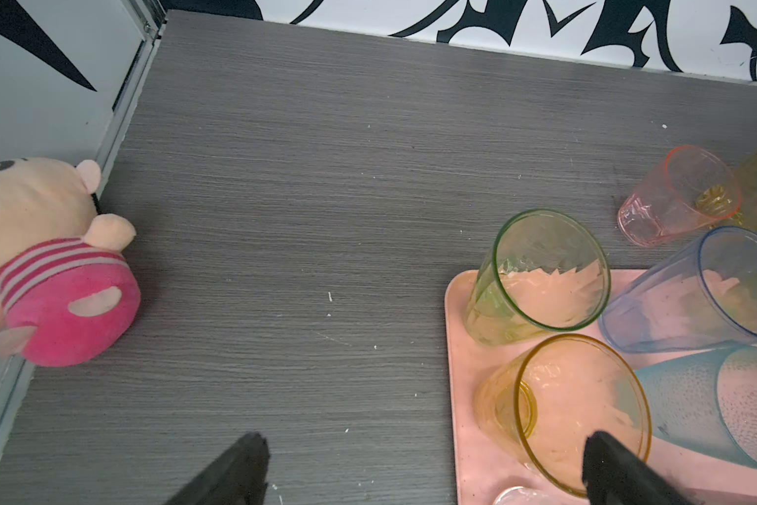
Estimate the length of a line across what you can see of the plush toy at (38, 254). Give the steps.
Real size ≈ 16.5 cm
Endpoints: (38, 158), (38, 364)
Size in pixels = 364 - 158 = 206 px
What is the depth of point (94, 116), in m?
0.412
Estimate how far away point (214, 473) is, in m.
0.075
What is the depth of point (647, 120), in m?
0.504
